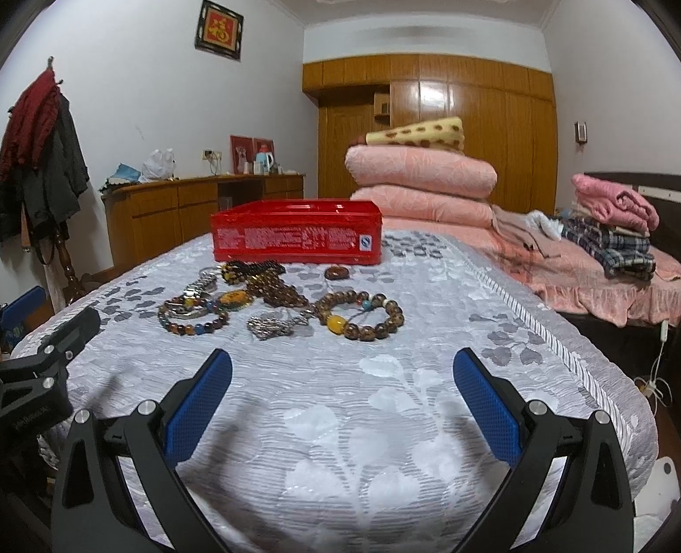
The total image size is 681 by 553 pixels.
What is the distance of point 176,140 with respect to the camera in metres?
1.766

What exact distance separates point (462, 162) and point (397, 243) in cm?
72.8

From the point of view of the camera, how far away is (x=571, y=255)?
71.7 centimetres

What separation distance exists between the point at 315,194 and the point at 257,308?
4.259m

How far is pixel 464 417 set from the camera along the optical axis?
0.113m

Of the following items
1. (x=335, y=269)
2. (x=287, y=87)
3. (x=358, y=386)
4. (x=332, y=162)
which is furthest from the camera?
(x=332, y=162)

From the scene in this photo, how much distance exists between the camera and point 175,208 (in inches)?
59.47

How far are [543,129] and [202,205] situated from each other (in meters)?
3.896

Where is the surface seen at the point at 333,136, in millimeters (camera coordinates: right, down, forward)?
(-120, -2237, 3890)

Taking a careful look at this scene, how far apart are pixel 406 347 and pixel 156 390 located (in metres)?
0.170

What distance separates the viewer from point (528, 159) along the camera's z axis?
2.565 metres

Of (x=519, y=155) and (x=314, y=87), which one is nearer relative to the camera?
(x=519, y=155)

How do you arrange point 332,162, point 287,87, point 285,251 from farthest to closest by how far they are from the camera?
1. point 332,162
2. point 287,87
3. point 285,251

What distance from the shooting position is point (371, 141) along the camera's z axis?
1.098 meters

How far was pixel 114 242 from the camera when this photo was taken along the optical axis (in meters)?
1.369

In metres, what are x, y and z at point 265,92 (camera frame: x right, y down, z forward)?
(-0.921, -2.235, 2.633)

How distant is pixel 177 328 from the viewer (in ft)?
0.607

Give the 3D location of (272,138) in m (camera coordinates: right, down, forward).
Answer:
(-0.855, -1.719, 2.982)

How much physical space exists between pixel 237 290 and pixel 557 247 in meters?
1.068

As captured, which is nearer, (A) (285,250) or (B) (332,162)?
(A) (285,250)

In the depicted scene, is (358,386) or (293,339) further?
(293,339)

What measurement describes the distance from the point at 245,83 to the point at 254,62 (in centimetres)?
36.0

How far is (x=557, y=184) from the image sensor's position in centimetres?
248.3
